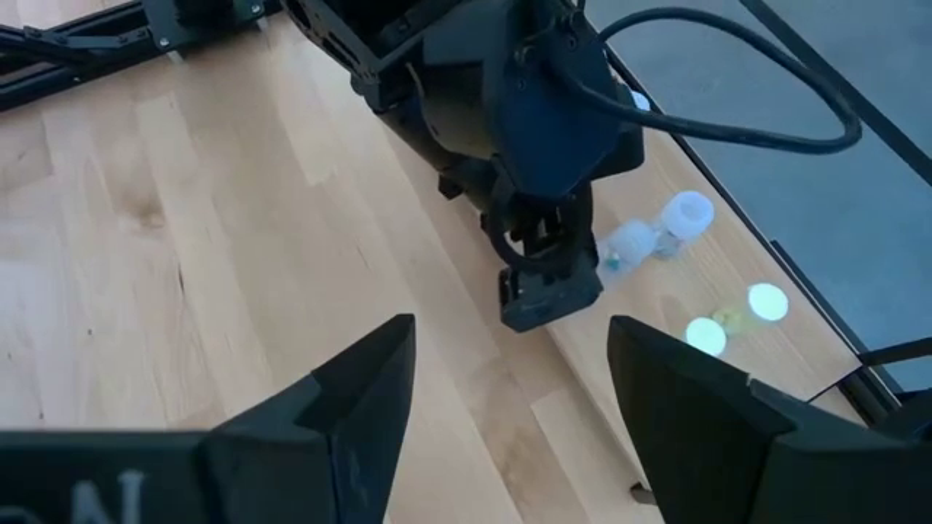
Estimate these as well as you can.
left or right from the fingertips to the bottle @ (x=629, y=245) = Right
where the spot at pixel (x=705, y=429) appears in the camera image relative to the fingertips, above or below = Below
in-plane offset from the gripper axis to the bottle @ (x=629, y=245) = Right: 5 in, down: 3 in
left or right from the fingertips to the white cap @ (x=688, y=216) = Right
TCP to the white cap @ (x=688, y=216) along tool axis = 9 in
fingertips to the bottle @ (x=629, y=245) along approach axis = 10 in
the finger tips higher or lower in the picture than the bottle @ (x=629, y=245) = Lower
